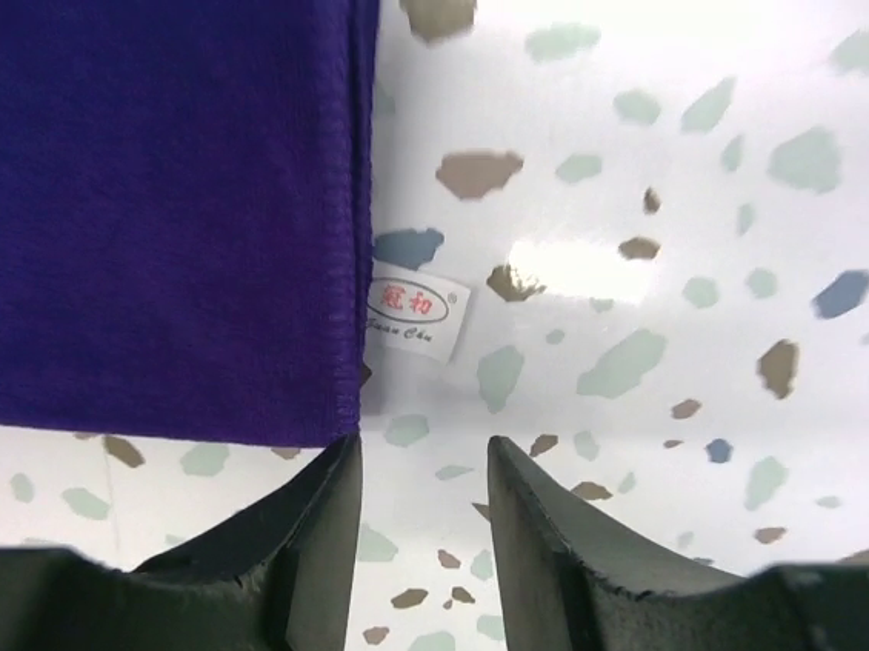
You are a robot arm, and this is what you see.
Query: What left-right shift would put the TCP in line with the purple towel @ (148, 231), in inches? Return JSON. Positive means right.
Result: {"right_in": -2.7}
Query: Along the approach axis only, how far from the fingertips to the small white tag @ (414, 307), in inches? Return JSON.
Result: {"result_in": 1.6}
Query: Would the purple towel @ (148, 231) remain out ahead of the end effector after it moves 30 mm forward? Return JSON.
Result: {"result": true}
